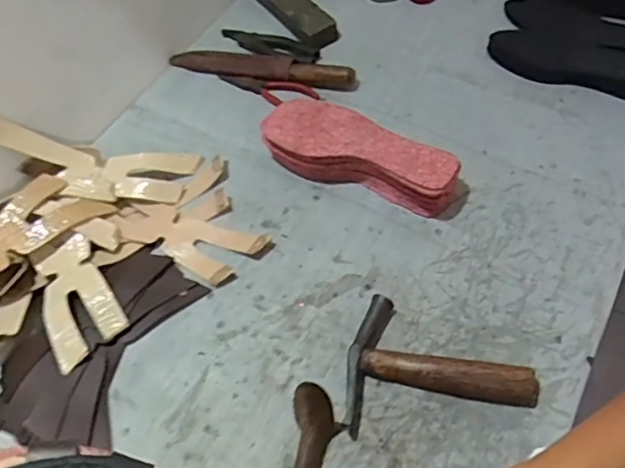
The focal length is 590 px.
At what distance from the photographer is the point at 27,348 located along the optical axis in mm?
664

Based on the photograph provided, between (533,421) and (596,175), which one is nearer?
(533,421)

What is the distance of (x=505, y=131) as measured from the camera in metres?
0.757

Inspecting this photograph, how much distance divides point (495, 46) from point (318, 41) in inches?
10.27

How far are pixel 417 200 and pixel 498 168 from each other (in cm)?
12.1

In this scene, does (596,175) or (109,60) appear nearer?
(596,175)

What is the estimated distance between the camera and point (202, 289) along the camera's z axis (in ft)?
2.250

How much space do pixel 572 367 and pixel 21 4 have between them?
71.8 centimetres

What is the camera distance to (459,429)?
1.833 ft

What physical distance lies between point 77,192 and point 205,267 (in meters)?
0.188

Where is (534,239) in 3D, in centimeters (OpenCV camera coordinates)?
(25.5, 0.7, 65.9)

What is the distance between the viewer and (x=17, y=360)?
66.0cm

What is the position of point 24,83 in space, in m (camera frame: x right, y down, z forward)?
(-0.336, -0.179, 0.733)

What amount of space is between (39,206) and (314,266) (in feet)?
1.056

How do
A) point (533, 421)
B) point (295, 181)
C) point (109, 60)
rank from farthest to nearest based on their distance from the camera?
point (109, 60)
point (295, 181)
point (533, 421)

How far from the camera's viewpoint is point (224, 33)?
0.947 metres

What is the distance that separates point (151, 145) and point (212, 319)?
0.287 meters

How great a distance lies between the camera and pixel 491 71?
0.824 meters

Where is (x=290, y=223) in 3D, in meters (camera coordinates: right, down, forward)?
(-0.025, -0.013, 0.727)

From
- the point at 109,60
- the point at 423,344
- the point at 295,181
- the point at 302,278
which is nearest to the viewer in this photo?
the point at 423,344

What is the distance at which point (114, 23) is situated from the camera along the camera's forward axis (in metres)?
0.832

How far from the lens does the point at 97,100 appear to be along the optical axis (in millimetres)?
845

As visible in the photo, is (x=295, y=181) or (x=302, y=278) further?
(x=295, y=181)
